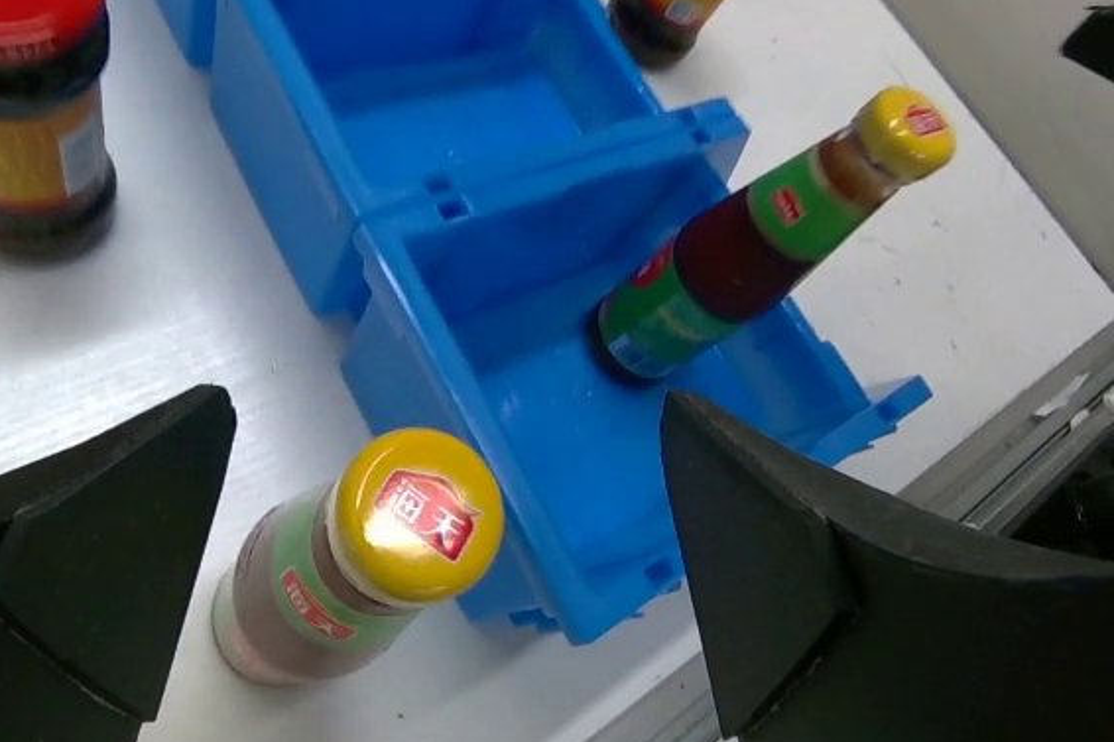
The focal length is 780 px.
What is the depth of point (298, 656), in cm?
20.2
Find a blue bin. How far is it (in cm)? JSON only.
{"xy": [487, 276], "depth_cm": 35.0}
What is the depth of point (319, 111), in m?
0.276
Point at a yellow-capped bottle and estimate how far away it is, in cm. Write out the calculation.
Position in the image: (735, 260)
Endpoints: (740, 189), (800, 279)
Size in the image = sqrt((800 - 740)**2 + (279 - 189)**2) = 108 px
Real size ~ 4.3 cm
Depth = focal length * real size / size in the image = 780 * 4.3 / 108 = 31.1 cm
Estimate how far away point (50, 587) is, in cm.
8.8
